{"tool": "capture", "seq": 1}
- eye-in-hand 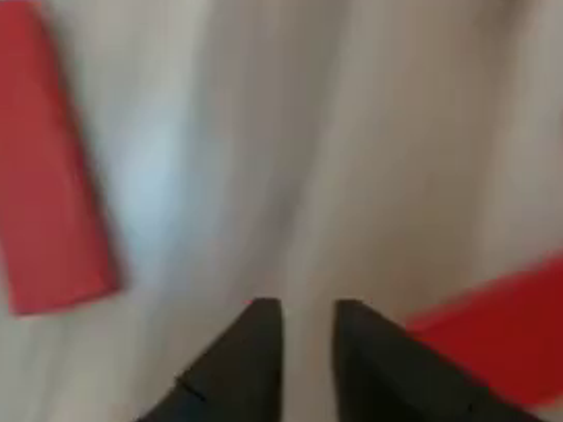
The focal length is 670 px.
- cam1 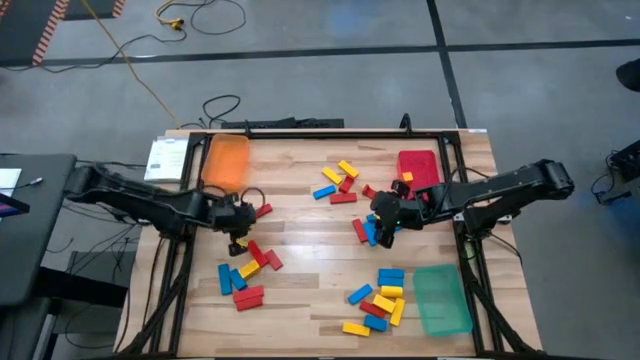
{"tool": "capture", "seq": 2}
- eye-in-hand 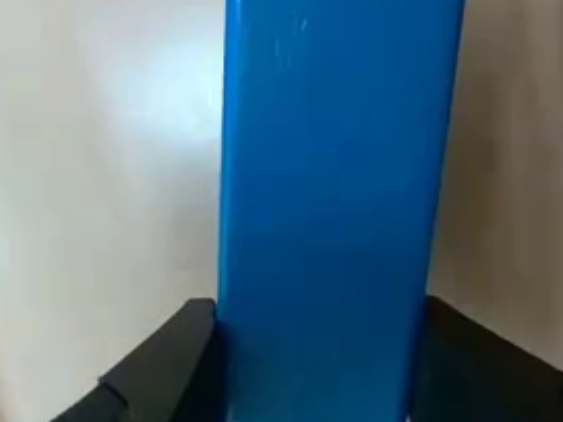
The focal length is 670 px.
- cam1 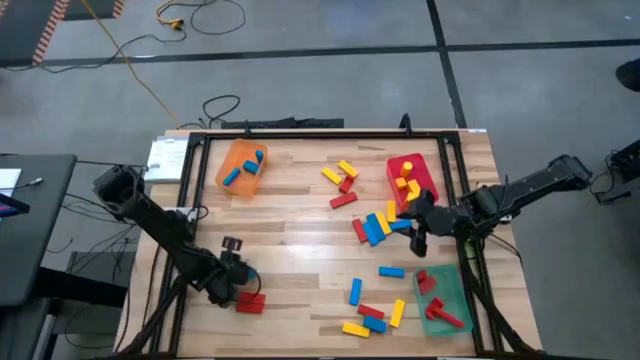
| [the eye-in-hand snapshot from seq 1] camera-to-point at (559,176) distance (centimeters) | 16.9 |
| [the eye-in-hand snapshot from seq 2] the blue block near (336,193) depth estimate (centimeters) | 9.0 |
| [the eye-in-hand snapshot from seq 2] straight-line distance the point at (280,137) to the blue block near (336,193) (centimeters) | 1.1 |
